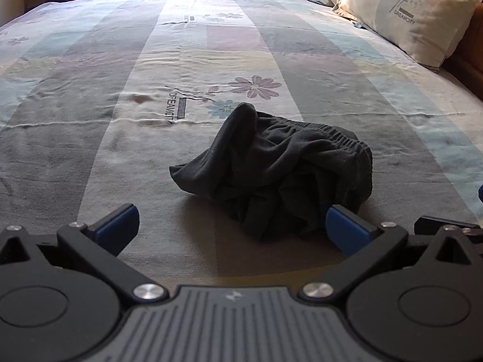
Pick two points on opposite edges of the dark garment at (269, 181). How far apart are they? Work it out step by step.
Physical size ≈ 13.9 cm
Endpoints: (241, 223), (309, 123)
Size in pixels = √((309 - 241)² + (223 - 123)²) = 121 px
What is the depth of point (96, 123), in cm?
46.0
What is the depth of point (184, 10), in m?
1.106
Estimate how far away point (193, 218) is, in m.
0.334
